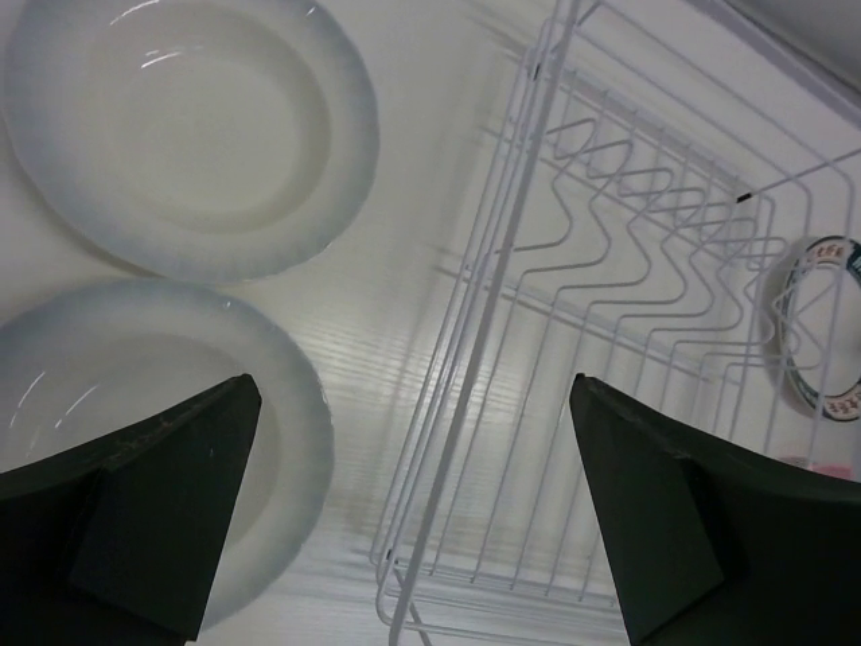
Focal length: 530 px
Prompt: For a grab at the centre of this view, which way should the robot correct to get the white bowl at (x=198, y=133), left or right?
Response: left

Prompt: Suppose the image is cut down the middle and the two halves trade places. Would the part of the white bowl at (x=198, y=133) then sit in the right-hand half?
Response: yes

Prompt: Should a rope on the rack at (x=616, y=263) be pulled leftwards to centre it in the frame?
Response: yes

